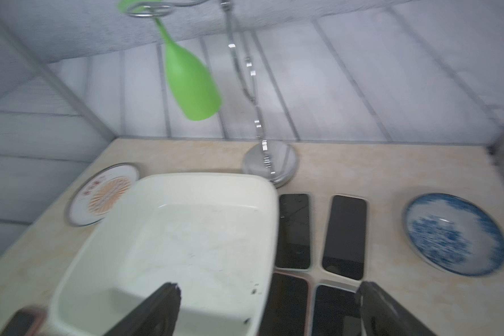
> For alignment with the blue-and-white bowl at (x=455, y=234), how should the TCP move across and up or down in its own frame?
right: 276 mm, down: 115 mm
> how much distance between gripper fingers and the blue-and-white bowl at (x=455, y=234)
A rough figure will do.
approx. 339 mm
